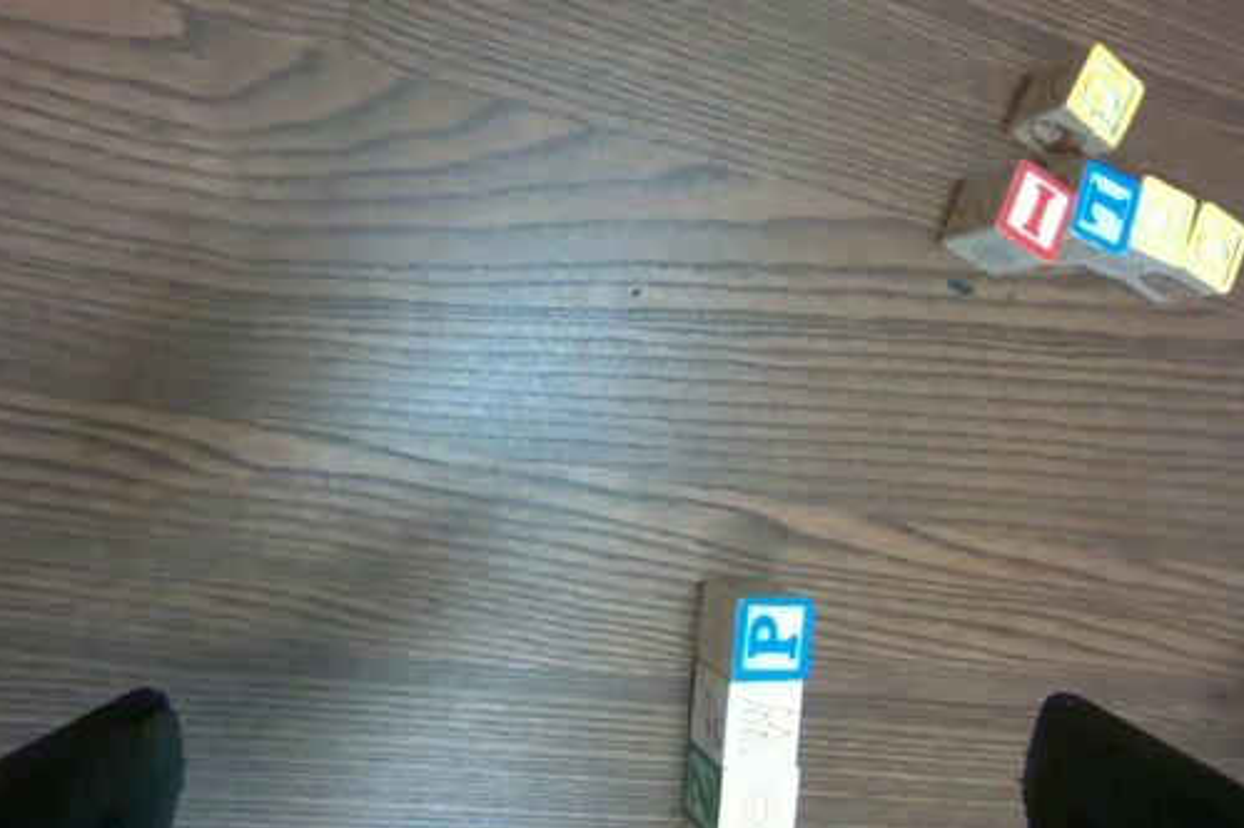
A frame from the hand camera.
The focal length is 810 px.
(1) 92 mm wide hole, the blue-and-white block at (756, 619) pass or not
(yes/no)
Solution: Yes
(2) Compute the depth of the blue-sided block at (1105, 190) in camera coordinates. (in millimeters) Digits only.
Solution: 314
